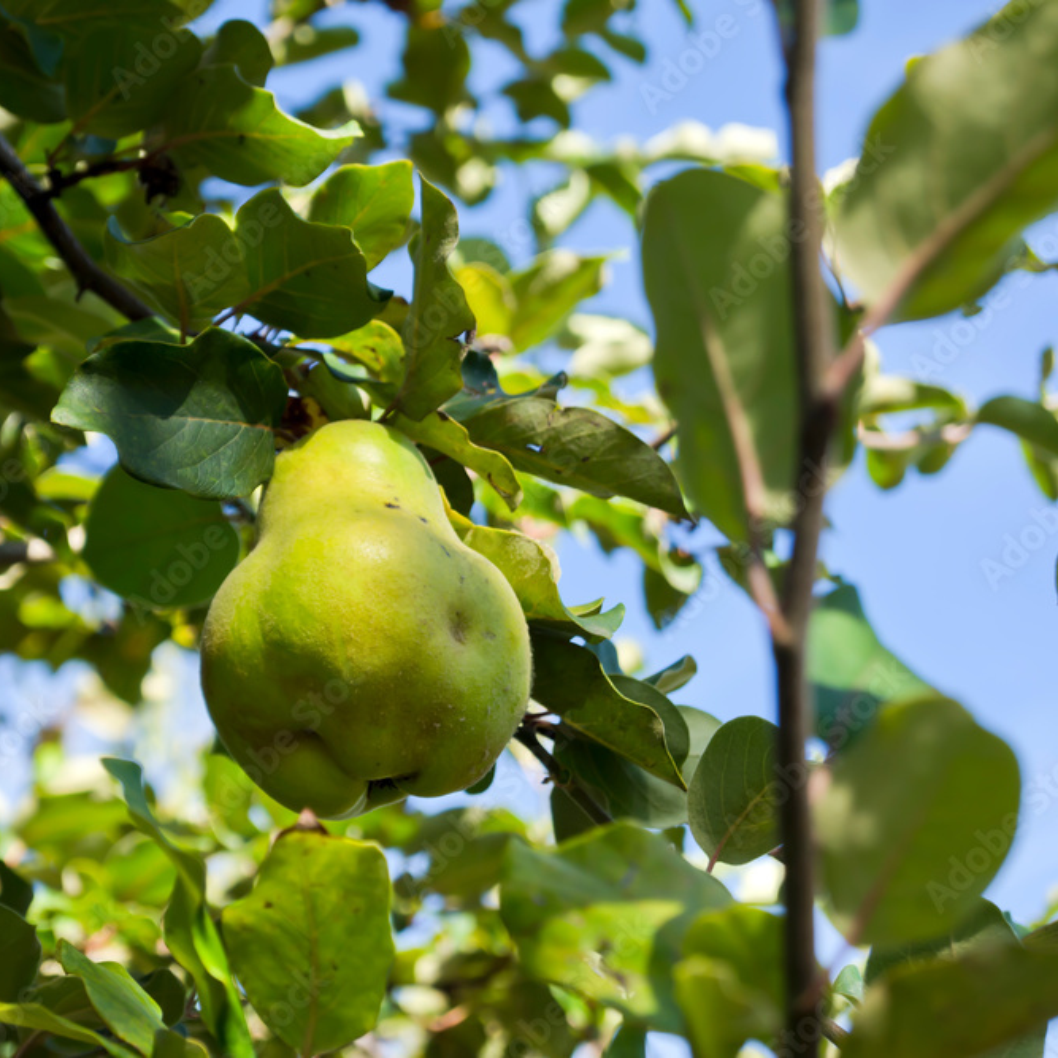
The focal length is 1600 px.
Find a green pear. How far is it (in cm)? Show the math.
Pixel: (364, 633)
Edges: (345, 421), (376, 805)
Size in the image = √((376 − 345)² + (805 − 421)²) = 385 px
True size ≈ 9.8 cm
Depth = focal length × true size ÷ size in the image = 1600 × 9.8 ÷ 385 = 40.7 cm
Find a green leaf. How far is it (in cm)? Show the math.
Pixel: (725, 341)
Edges: (703, 170), (744, 538)
Size in the image = √((744 − 703)² + (538 − 170)²) = 370 px
True size ≈ 7.2 cm
Depth = focal length × true size ÷ size in the image = 1600 × 7.2 ÷ 370 = 31.1 cm
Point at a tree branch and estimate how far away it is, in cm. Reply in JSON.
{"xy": [42, 205], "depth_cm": 56.7}
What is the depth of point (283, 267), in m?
0.476
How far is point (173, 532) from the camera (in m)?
0.567
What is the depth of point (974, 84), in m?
0.285
